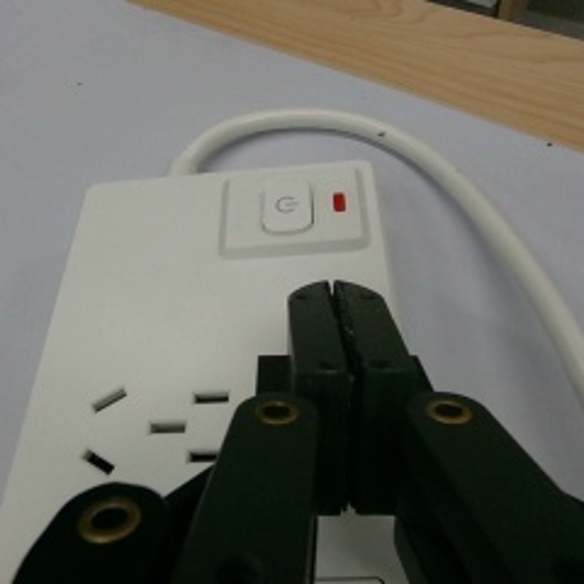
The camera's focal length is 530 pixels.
need width of the switch at pixel column 288, row 191
Answer in centimetres. 1.3 centimeters.
For this image, determine the depth of the switch at pixel column 288, row 191. Answer in centimetres. 14.2 centimeters.
How far away does the power strip at pixel column 198, row 246 sit from the point where this was shot (centimetres)? 13.8 centimeters.
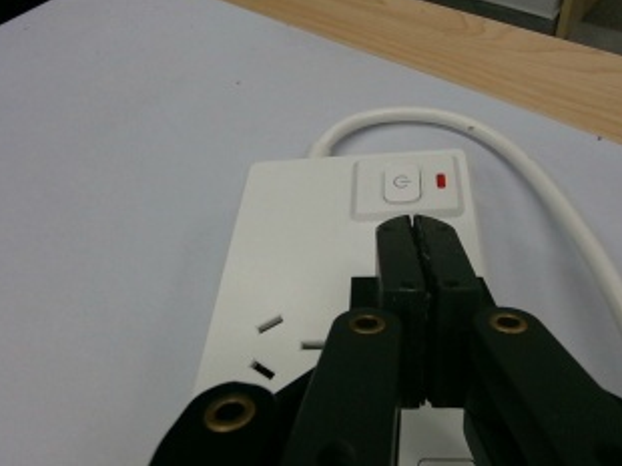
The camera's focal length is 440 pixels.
For this image, determine the depth of the power strip at pixel column 318, row 201. Answer in centimetres. 15.7 centimeters.
How far away does the switch at pixel column 402, row 189 sit from the point where this was shot (centimetres)? 15.3 centimeters.
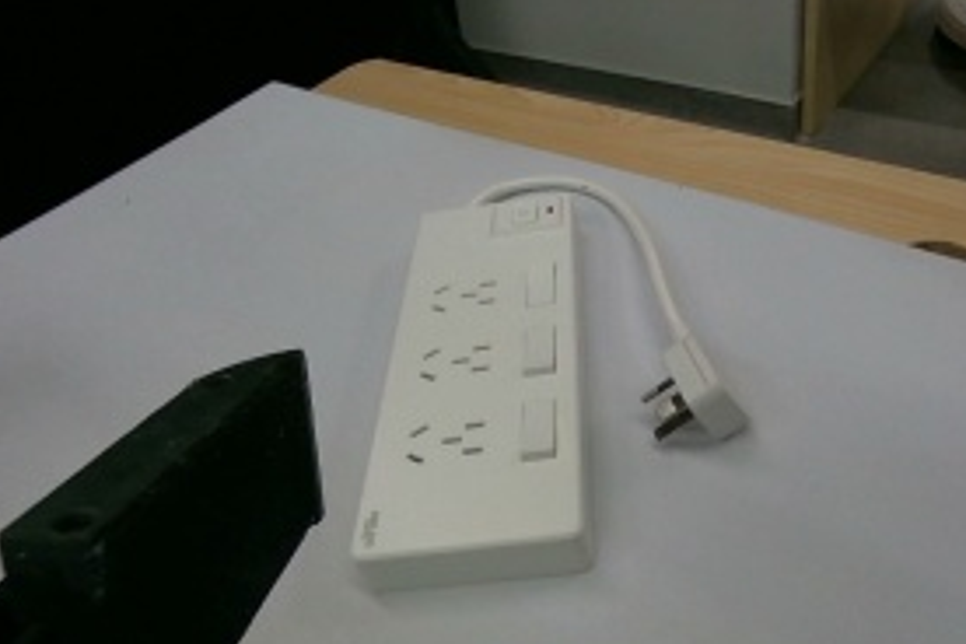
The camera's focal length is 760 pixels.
For this image, determine the depth of the plug at pixel column 694, row 404. Answer in centimetres. 29.4 centimeters.
How far away does the socket at pixel column 470, row 516 sit from the point where this was shot (centimetres)? 27.7 centimeters.
